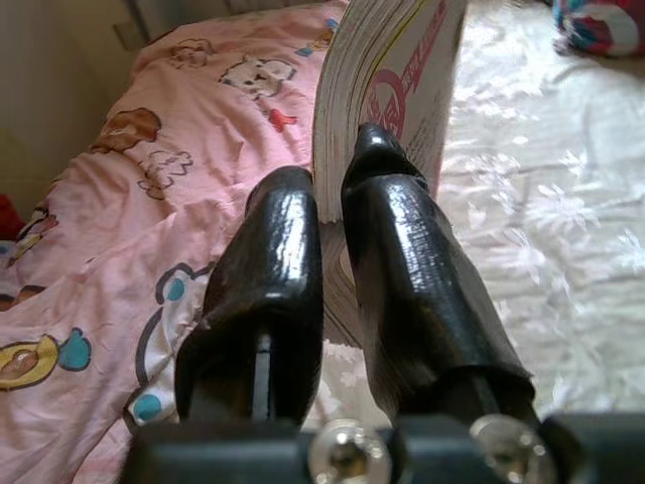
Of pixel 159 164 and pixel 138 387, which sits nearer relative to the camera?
pixel 138 387

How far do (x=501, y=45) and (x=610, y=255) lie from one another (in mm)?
595

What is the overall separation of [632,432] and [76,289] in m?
0.558

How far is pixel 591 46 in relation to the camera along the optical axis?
770mm

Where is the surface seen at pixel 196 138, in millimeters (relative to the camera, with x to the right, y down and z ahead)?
(-234, -193, 770)

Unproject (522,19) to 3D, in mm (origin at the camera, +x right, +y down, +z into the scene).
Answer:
(484, -520, 941)

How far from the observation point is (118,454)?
39.5 cm

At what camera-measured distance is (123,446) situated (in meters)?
0.400

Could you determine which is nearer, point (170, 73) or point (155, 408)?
point (155, 408)

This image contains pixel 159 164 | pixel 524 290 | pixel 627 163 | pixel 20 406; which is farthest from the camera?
pixel 159 164

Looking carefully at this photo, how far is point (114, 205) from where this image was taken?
0.667 m

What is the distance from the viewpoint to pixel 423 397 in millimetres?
74

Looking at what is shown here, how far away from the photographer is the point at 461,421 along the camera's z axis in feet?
0.220

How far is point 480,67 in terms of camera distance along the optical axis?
83.3cm

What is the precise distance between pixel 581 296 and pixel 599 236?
0.106 meters

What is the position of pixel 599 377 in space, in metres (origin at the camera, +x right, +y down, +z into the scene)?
(0.281, 0.137, 0.398)

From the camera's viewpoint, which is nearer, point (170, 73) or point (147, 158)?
point (147, 158)

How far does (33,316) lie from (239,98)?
0.546m

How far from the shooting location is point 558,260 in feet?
1.633

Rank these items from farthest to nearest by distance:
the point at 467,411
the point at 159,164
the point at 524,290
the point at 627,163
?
the point at 159,164 → the point at 627,163 → the point at 524,290 → the point at 467,411

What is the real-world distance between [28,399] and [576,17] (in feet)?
3.406

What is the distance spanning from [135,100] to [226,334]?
1003mm

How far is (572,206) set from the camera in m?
0.552
